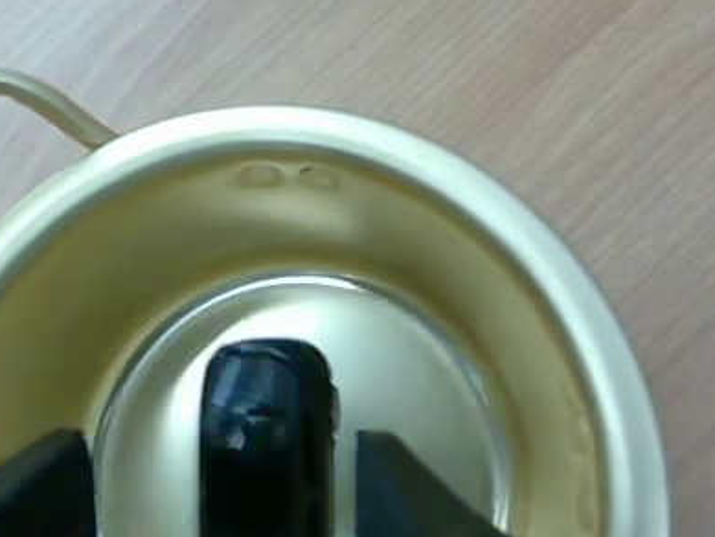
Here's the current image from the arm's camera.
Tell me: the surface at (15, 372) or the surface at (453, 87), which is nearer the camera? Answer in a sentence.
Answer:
Of the surface at (453, 87) and the surface at (15, 372), the one nearer the lens is the surface at (15, 372).
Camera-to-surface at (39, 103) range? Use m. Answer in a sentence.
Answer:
The camera is separated from the surface at (39, 103) by 0.252 metres.
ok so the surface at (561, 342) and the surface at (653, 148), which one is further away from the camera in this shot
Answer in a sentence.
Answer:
Looking at the surface at (561, 342) and the surface at (653, 148), the one further back is the surface at (653, 148).
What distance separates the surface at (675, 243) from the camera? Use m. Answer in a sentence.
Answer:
The photo places the surface at (675, 243) at a depth of 0.219 metres.
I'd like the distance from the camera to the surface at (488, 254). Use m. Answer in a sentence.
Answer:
The distance from the camera to the surface at (488, 254) is 0.151 metres.
